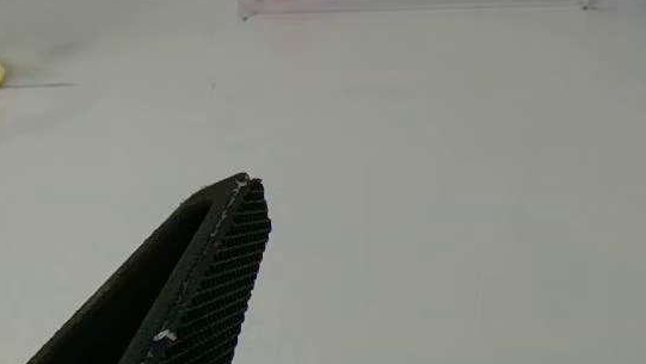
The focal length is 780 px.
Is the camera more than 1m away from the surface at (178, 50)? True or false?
False.
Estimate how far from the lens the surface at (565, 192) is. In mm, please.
343mm.
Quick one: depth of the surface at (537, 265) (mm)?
308mm.
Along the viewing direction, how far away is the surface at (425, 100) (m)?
0.429m.
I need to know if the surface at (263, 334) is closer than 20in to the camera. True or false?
True.
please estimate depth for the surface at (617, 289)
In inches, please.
11.3in.
